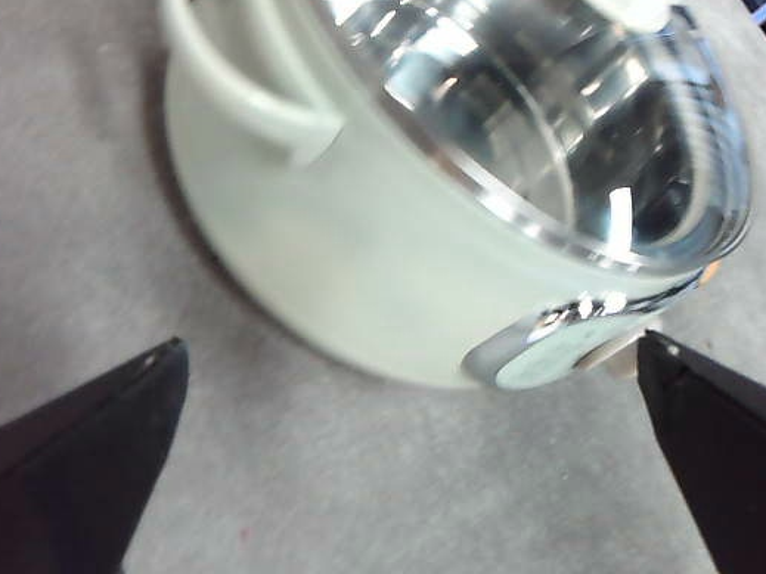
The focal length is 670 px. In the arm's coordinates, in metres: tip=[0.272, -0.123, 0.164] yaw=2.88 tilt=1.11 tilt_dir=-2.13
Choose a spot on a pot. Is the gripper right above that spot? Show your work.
Pot: at (360, 264)
Where the gripper would land: (190, 536)
Error right in the image ≈ 0.019 m
Error up in the image ≈ 0.070 m
Image right, in the arm's axes = (cos(yaw), sin(yaw)) = (cos(2.88), sin(2.88)) = (-0.966, 0.259)
Image up, in the arm's axes = (-sin(yaw), cos(yaw)) = (-0.259, -0.966)
Move = error right * image right + error up * image up = 0.019 * (-0.966, 0.259) + 0.070 * (-0.259, -0.966) = (-0.036, -0.063) m
New position = tip + move = (0.272, -0.123) + (-0.036, -0.063) = (0.236, -0.186) m
Distance to move = sqrt((-0.036)^2 + (-0.063)^2) = 0.073 m
Lined up (within 0.02 m)? 0.073 >= 0.02, so no
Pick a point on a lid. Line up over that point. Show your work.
Lid: at (520, 86)
Where the gripper would land: (190, 536)
Error right in the image ≈ 0.124 m
Error up in the image ≈ 0.247 m
Image right, in the arm's axes = (cos(yaw), sin(yaw)) = (cos(2.88), sin(2.88)) = (-0.966, 0.259)
Image up, in the arm's axes = (-sin(yaw), cos(yaw)) = (-0.259, -0.966)
Move = error right * image right + error up * image up = 0.124 * (-0.966, 0.259) + 0.247 * (-0.259, -0.966) = (-0.184, -0.206) m
New position = tip + move = (0.272, -0.123) + (-0.184, -0.206) = (0.088, -0.329) m
Distance to move = sqrt((-0.184)^2 + (-0.206)^2) = 0.276 m
Lined up to begin with (within 0.02 m)? 0.276 >= 0.02, so no
